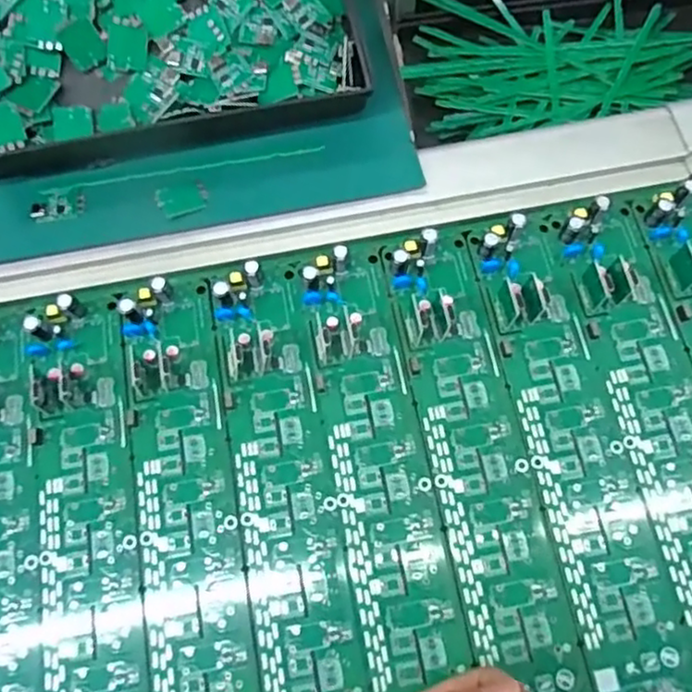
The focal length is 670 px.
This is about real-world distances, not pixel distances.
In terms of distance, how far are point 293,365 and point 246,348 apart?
0.086 ft

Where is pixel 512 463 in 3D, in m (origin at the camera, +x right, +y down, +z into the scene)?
(0.083, 0.058, 0.334)

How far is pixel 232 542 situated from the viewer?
1.066ft

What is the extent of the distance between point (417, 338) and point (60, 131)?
230mm

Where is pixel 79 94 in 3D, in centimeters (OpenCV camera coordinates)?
(-15.2, -14.3, 37.9)

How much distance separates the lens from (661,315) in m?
0.358

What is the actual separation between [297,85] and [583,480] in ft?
0.830

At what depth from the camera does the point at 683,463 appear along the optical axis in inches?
13.12

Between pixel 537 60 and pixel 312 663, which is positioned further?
pixel 537 60

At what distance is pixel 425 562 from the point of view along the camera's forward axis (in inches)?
12.61

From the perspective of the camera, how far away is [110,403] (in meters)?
0.347

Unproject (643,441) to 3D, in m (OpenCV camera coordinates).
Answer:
(0.148, 0.048, 0.337)

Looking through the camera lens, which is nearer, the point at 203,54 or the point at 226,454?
the point at 226,454

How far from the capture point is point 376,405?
1.133ft

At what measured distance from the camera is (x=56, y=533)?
0.329m

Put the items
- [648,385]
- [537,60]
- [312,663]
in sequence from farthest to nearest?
[537,60] > [648,385] > [312,663]

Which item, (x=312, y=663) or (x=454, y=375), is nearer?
(x=312, y=663)

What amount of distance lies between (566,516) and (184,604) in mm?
186

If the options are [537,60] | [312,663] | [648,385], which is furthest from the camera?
[537,60]

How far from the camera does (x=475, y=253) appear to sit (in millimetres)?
371

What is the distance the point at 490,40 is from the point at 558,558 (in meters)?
0.409

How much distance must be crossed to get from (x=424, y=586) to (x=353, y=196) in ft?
0.680

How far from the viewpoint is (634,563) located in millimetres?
320
